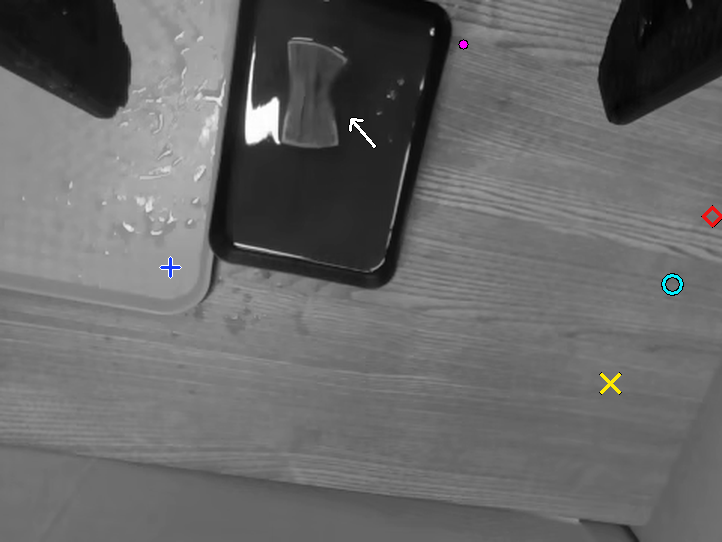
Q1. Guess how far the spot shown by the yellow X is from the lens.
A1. ~23.3 in

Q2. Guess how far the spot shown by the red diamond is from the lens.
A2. ~21.1 in

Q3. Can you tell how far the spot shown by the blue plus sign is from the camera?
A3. ~20.2 in

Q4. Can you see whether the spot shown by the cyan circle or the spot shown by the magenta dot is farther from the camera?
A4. the spot shown by the cyan circle

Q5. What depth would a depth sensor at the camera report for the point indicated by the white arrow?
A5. ~18.9 in

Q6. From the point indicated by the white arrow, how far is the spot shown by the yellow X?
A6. ~17.2 in

